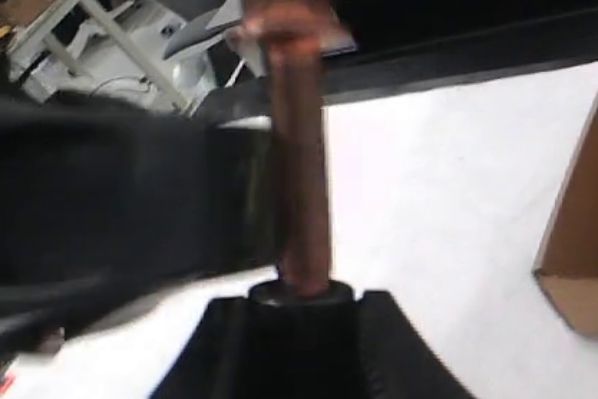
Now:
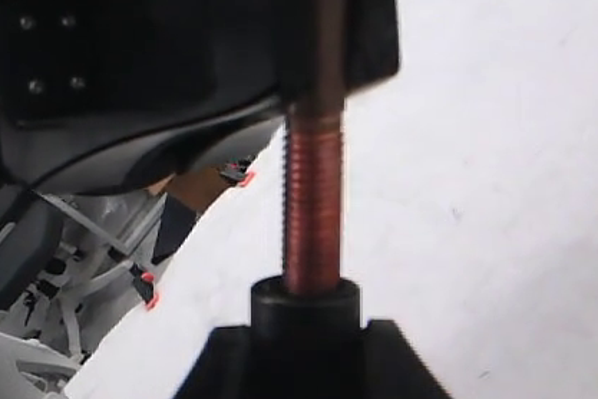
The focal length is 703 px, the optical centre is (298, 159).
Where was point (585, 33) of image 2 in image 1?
[343, 218]
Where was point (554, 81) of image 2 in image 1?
hidden
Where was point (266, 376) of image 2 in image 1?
on the gripper
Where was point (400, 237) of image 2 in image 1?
out of view
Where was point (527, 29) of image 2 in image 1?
hidden
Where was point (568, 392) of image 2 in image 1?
out of view
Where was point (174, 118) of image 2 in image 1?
moved
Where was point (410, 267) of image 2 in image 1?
out of view
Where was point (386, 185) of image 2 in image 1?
hidden
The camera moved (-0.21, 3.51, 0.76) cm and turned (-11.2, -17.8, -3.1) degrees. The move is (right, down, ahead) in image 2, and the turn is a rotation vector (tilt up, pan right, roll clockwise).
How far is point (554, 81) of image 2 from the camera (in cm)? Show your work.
Match in image 1: hidden, so can't triangulate
Estimated depth ≈ 47.0 cm
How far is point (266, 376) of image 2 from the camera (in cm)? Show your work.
Match in image 1: it moves with the camera, so can't triangulate
Estimated depth ≈ 10.5 cm
